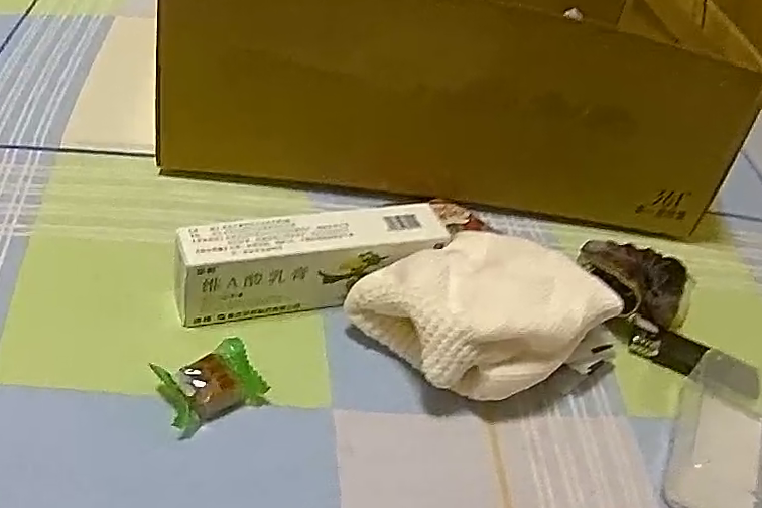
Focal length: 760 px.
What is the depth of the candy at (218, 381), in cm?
32.9
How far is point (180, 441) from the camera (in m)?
0.30
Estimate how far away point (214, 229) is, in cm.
33.1
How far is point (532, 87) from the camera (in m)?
0.36
